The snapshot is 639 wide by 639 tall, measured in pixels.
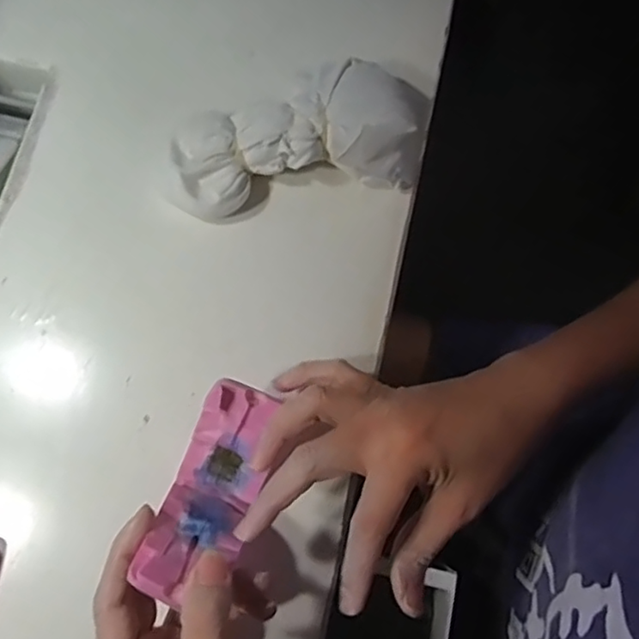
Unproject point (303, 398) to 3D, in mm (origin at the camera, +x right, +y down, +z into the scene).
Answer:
(-8, 40, 307)

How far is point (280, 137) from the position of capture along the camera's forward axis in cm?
36.7

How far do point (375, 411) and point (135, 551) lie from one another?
0.13m

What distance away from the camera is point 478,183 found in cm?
108.1

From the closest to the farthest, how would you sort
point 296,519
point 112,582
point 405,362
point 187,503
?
point 112,582, point 187,503, point 296,519, point 405,362

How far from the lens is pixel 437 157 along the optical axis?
1.09 m

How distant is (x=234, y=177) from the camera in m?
0.38

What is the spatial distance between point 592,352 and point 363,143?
0.17m

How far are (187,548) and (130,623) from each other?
0.04m

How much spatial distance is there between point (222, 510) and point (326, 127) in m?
0.23

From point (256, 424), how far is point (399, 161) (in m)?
0.18

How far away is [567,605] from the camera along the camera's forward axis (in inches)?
11.49

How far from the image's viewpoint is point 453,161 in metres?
1.08

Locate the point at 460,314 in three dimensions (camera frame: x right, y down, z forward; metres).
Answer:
(0.253, -0.008, 1.090)

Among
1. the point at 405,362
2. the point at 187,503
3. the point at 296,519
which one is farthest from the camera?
the point at 405,362

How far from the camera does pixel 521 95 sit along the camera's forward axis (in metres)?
1.03

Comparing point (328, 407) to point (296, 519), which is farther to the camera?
point (296, 519)

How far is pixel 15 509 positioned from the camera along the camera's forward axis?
797 millimetres

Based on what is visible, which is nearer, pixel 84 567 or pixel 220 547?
pixel 220 547

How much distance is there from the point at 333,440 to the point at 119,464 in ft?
2.21

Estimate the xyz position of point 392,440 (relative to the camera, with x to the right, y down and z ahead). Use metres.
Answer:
(0.035, 0.058, 0.293)

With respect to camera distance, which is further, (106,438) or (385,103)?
(106,438)

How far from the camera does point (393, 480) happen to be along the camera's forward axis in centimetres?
28.8
